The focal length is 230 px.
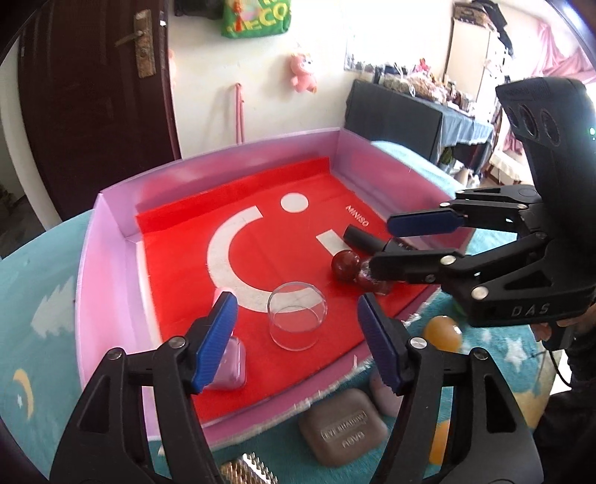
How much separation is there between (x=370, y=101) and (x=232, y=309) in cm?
145.2

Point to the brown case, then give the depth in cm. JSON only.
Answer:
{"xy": [343, 432], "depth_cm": 9.7}

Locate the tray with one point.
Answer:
(89,283)

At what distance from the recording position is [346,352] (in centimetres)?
15.0

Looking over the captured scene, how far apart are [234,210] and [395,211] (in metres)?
0.190

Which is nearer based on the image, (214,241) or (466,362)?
(466,362)

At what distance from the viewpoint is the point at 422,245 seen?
23.2 centimetres

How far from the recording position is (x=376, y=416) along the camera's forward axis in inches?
4.09

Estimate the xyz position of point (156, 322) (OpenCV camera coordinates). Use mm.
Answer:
(-114, 69, 154)

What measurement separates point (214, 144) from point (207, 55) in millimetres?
494

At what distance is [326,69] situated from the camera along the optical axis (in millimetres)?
1093

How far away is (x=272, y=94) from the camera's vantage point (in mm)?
1064

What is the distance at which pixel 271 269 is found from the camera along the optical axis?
0.661ft

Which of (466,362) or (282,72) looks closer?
(466,362)

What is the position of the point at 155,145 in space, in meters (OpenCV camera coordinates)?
(-0.529, -0.347, 0.699)

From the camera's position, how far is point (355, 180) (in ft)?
0.987

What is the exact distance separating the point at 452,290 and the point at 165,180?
25.3 centimetres

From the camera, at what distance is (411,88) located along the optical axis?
1.032 metres

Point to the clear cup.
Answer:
(297,315)

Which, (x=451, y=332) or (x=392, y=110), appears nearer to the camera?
(x=451, y=332)
